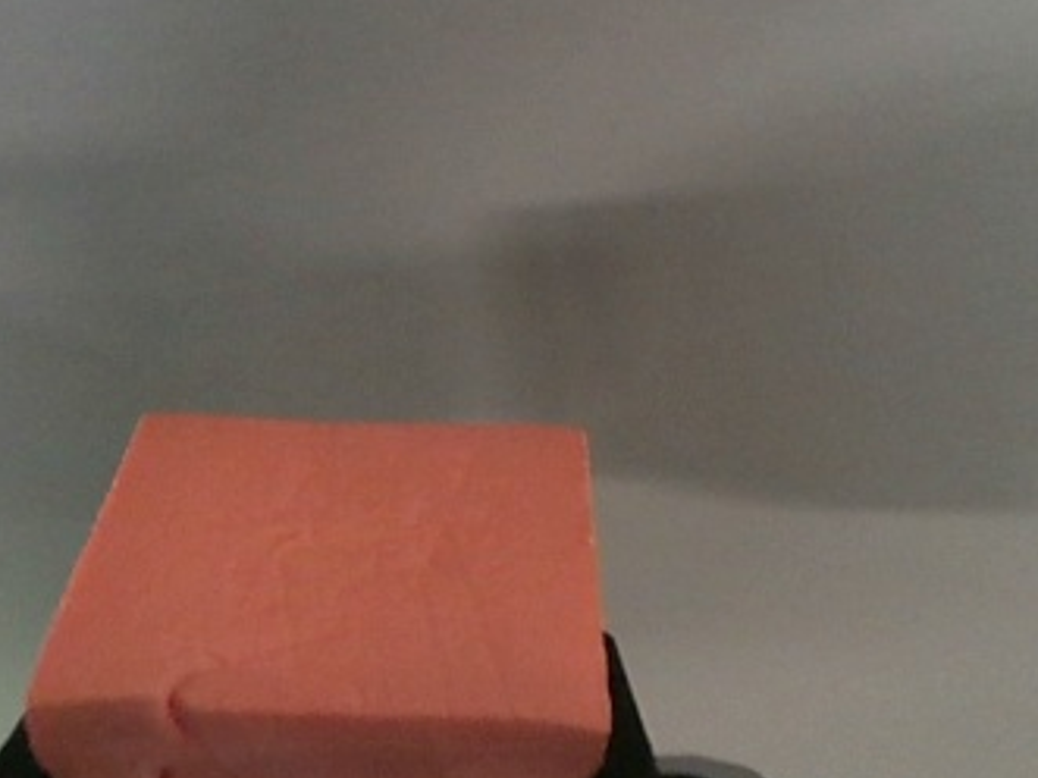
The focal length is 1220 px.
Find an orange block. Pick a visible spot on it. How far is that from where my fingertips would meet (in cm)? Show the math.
Where the fingertips would meet: at (342, 688), depth: about 16.4 cm
Orange block: at (321, 713), depth: about 12.9 cm
Forward = object depth - fingertip depth = 12.9 - 16.4 = -3.5 cm
Right of the fingertips: about 0.0 cm
Down from the fingertips: about -1.0 cm
Straight-line distance = sqrt(forward^2 + right^2 + down^2) = sqrt((-3.5)^2 + 0.0^2 + (-1.0)^2) = 3.6 cm
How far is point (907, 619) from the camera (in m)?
0.25
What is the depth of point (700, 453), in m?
0.24
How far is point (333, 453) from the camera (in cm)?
17.3
